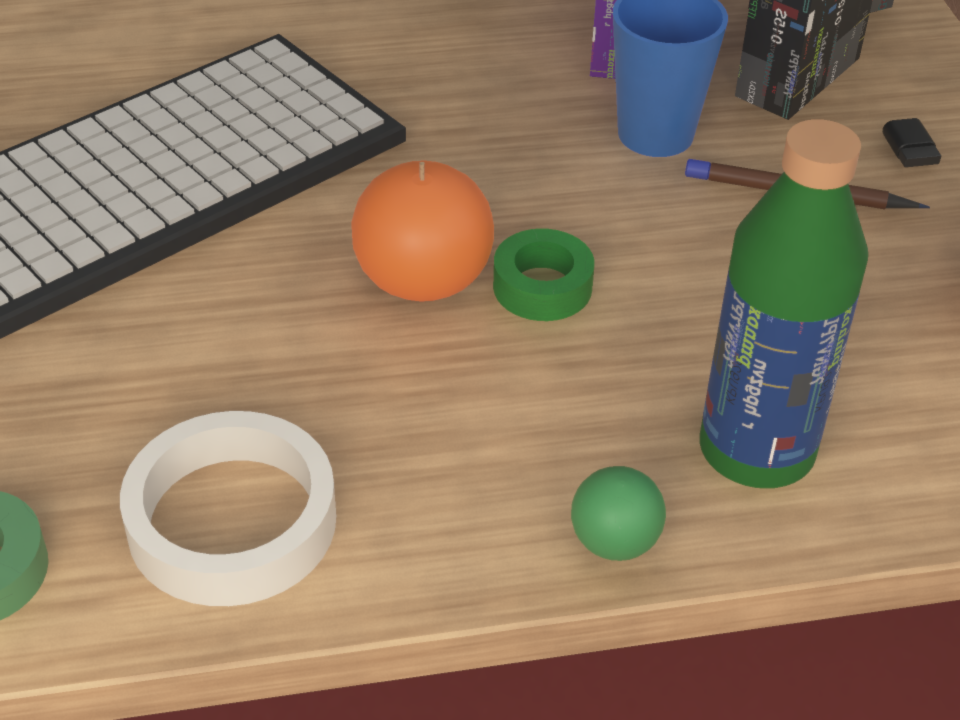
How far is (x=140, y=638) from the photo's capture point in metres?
0.663

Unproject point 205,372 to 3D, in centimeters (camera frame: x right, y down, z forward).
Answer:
(-14.0, 0.6, 77.9)

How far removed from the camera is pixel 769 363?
26.50 inches

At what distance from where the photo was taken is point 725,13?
2.862 ft

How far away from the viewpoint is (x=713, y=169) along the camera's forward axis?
0.891m

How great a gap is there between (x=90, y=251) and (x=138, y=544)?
0.212 m

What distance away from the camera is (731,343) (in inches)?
26.90

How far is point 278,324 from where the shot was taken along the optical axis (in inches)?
31.69

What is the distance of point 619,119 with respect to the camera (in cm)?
91.4

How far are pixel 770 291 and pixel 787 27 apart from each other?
313mm

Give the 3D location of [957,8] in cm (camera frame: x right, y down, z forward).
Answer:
(47.6, -35.0, 152.0)

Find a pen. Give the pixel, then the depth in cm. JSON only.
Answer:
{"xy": [768, 178], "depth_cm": 88.5}

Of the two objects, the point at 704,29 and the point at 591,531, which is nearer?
the point at 591,531

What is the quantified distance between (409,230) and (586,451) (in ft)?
0.469

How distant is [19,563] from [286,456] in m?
0.130

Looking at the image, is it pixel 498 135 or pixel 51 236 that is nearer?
pixel 51 236

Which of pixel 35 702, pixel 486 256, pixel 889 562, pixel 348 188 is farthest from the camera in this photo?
pixel 348 188

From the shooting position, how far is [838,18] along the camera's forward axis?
929 mm
